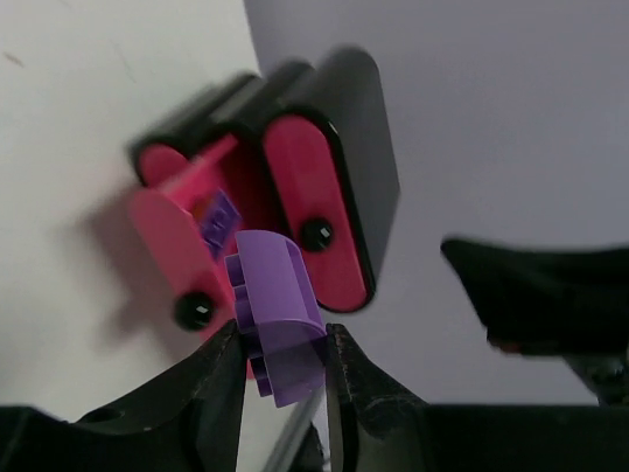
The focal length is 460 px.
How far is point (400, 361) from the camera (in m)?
0.844
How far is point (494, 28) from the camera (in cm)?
58.1
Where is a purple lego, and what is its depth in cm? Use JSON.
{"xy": [279, 317], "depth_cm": 13.3}
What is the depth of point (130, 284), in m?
0.382
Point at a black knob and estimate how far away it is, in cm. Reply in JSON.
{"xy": [193, 307], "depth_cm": 32.3}
